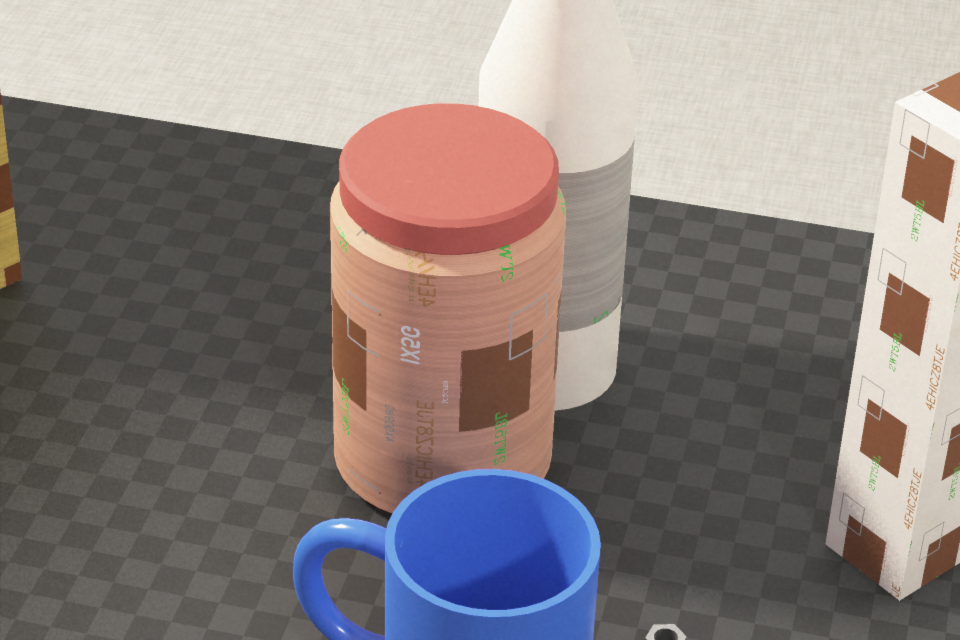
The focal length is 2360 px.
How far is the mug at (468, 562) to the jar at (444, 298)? I get 92 mm.
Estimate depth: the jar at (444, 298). Close to 820 mm.
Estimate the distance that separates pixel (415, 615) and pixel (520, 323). It's about 135 mm.
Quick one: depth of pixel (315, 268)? Roughly 1018 mm.
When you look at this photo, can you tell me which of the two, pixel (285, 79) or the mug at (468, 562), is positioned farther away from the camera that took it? Pixel (285, 79), by depth.
